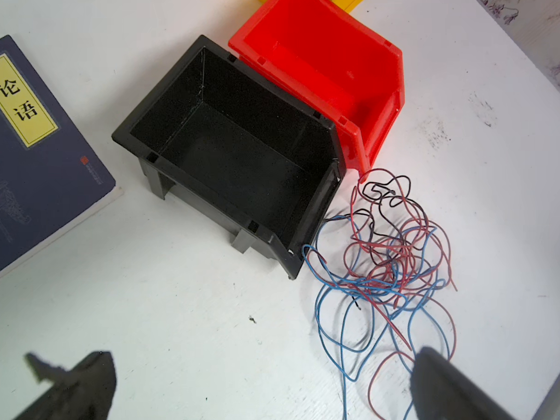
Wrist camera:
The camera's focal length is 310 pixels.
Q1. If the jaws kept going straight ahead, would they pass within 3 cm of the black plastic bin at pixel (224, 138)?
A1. No

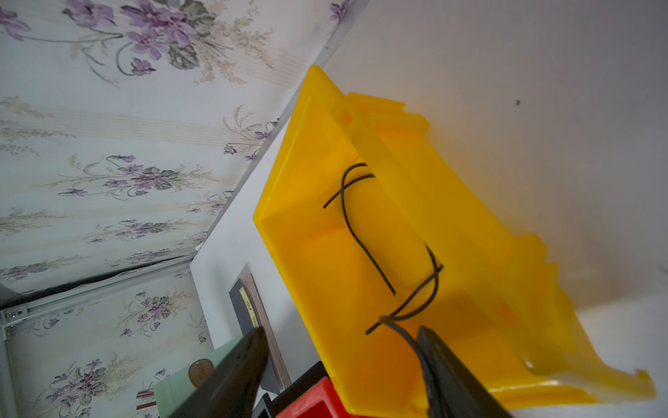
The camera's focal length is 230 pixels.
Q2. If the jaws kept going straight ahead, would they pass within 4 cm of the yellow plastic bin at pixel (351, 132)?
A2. No

